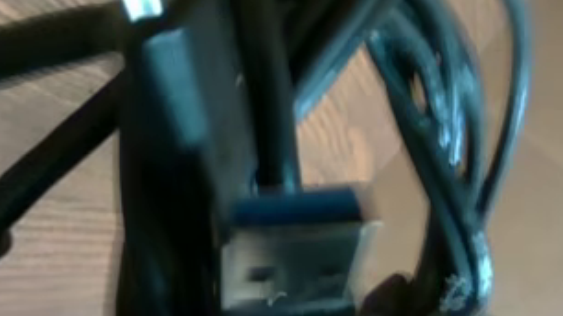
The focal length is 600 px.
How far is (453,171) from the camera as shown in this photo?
12.0 centimetres

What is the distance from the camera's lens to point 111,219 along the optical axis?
0.393m

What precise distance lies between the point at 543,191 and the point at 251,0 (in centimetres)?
81.4

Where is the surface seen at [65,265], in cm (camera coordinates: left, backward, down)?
(14.3, -38.6, 7.1)

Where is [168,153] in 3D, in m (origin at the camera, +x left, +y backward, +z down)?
(0.014, -0.075, -0.001)

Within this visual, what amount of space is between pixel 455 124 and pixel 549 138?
77.5cm

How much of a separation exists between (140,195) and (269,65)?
0.080ft

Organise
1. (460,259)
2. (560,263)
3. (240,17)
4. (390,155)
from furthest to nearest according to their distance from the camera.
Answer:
(390,155)
(560,263)
(460,259)
(240,17)

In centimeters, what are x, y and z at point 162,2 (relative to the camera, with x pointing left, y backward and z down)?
(1.4, -6.8, -1.8)

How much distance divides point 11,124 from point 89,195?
9.6 centimetres

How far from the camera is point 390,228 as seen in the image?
865 mm

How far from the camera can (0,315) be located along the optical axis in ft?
1.200

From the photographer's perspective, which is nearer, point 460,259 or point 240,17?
point 240,17

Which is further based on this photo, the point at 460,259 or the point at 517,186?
the point at 517,186

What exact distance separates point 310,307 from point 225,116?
0.028 meters

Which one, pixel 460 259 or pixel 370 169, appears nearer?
pixel 460 259

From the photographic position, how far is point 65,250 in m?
0.374

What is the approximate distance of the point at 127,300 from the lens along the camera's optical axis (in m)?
0.082

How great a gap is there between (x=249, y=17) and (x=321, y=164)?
1.881 ft

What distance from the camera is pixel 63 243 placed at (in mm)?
368

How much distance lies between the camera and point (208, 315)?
0.260 ft

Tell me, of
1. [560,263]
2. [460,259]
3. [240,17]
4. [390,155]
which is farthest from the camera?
[390,155]

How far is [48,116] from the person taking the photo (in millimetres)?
285
